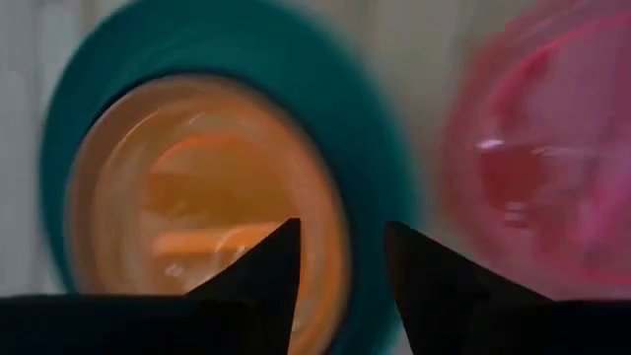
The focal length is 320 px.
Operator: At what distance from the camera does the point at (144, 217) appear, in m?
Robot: 0.198
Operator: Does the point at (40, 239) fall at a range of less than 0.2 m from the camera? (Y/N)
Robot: N
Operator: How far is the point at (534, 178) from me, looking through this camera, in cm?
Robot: 15.9
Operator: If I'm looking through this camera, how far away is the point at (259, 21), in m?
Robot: 0.180
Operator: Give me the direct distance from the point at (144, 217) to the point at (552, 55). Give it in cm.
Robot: 24.0
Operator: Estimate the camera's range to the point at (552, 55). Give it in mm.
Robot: 152
